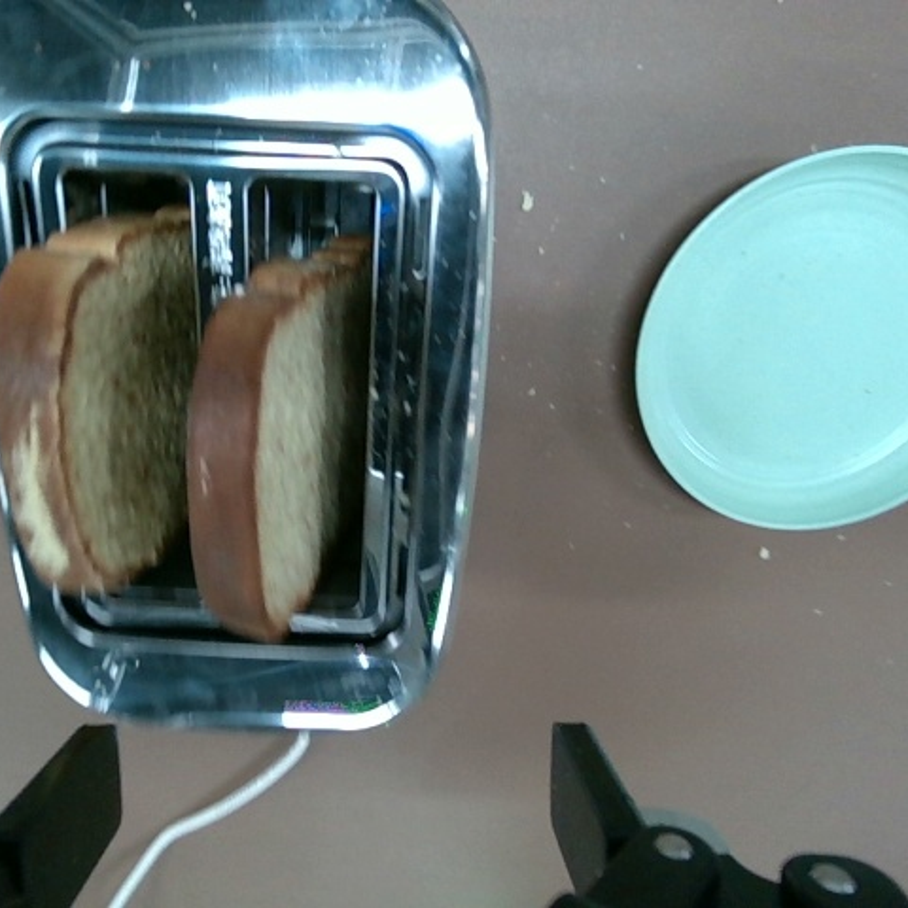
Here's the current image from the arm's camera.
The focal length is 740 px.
1. Starting from the middle of the photo, should the arm slide right or left to touch the shiny chrome two-slot toaster?
[A] left
[B] right
A
2. If I pad the canvas so the shiny chrome two-slot toaster ends up centred, which side needs no padding, left or right?
[A] left
[B] right
B
